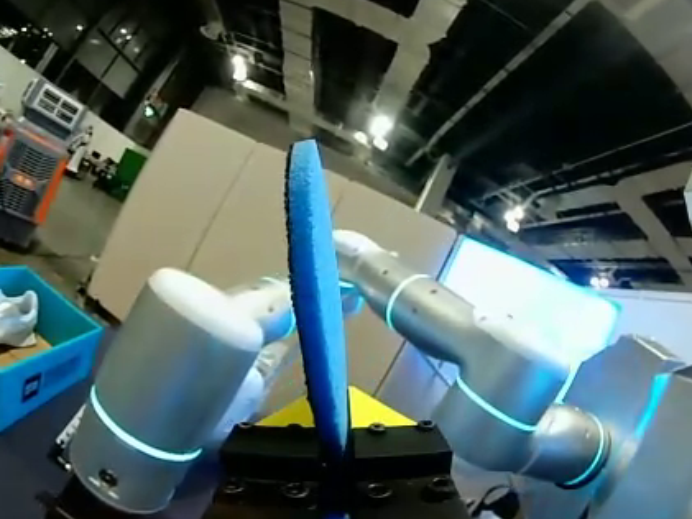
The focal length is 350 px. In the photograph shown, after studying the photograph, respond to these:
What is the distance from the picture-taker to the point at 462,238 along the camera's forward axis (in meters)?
2.032

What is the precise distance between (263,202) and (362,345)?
3.871 ft

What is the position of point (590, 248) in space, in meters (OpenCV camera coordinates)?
(5.150, -0.211, 5.999)

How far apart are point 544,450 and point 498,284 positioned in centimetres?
160.9

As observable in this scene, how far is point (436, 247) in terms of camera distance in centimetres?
219.2

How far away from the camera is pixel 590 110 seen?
3.542 meters

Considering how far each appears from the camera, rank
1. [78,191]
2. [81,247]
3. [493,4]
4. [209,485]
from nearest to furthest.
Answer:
1. [209,485]
2. [493,4]
3. [81,247]
4. [78,191]

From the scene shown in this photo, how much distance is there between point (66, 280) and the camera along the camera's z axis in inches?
96.85

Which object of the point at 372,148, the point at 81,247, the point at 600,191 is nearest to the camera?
the point at 81,247

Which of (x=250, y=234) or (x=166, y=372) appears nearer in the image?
(x=166, y=372)

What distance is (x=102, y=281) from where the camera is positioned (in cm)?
230.3

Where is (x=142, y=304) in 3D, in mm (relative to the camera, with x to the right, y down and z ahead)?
(-132, 30, 197)

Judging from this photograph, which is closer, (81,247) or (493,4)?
(493,4)

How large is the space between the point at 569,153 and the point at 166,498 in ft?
19.752

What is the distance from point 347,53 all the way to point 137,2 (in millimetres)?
4407

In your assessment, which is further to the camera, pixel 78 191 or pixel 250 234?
pixel 78 191

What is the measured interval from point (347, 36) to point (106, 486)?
227.29 inches

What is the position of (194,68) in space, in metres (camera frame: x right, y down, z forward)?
(-3.492, -4.446, 6.637)

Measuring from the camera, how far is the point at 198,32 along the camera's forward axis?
578.7 centimetres

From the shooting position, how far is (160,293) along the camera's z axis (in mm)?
196

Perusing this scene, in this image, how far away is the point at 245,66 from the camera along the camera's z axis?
6.477m

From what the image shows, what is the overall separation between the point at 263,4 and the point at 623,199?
6.903 m

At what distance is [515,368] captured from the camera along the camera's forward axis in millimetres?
326
